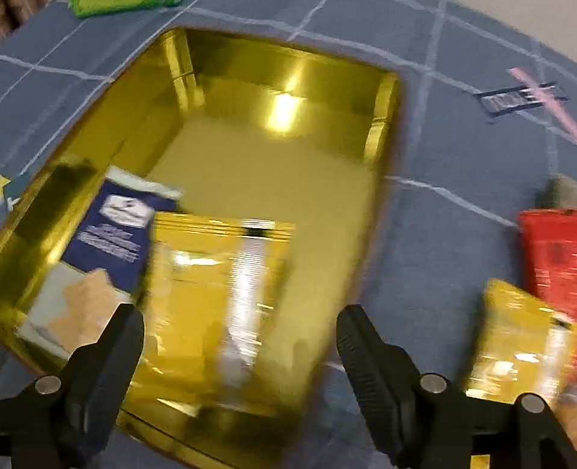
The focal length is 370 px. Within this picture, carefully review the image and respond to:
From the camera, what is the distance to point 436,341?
0.614 ft

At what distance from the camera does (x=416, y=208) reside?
224 millimetres

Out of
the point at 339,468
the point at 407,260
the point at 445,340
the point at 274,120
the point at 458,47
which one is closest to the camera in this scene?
the point at 339,468

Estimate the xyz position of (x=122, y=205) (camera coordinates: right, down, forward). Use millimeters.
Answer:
(-95, -16, 197)

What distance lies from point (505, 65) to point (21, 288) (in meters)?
0.451

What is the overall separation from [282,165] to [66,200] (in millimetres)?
139

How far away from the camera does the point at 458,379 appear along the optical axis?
0.579 ft

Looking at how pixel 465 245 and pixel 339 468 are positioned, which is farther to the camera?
pixel 465 245

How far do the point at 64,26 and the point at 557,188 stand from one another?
516 mm

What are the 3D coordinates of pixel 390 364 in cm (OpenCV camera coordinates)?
(2.6, 3.3, 8.7)

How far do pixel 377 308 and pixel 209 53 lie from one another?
0.211 meters

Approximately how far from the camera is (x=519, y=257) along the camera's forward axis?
21.0cm

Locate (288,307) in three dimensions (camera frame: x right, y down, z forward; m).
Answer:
(0.000, 0.039, 0.193)

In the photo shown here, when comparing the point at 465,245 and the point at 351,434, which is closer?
the point at 351,434

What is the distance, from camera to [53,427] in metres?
0.057

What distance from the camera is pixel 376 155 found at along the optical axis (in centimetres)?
24.1

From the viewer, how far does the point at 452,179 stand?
235mm

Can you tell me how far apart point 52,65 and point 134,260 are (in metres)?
0.265

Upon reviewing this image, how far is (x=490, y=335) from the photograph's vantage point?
17.0 cm

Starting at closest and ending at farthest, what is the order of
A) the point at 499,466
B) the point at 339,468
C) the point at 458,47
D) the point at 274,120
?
the point at 499,466
the point at 339,468
the point at 274,120
the point at 458,47

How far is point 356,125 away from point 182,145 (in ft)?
0.402

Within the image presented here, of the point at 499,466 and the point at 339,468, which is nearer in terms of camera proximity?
the point at 499,466

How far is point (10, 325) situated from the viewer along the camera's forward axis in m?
0.164
